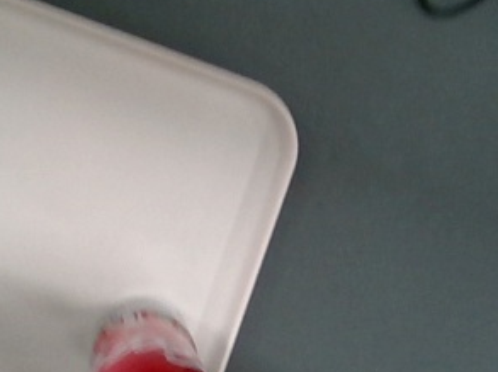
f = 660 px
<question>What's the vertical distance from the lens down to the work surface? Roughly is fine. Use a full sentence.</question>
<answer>The lens's height over the work surface is 347 mm.</answer>
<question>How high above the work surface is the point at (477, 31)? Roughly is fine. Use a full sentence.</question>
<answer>The point at (477, 31) is 0 mm above the work surface.</answer>
